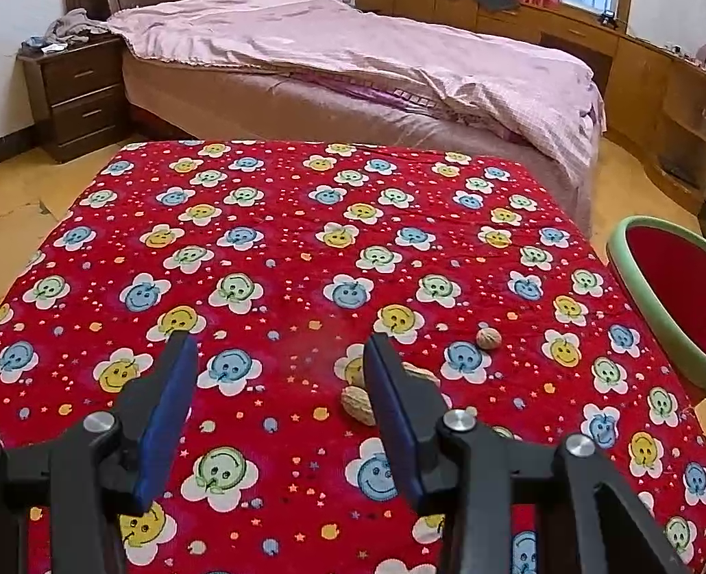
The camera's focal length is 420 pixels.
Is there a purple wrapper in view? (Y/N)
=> N
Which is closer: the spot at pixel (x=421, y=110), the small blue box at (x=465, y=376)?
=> This photo doesn't show any small blue box.
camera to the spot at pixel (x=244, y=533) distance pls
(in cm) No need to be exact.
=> 18 cm
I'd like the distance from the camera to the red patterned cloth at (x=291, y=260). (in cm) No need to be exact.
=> 35 cm
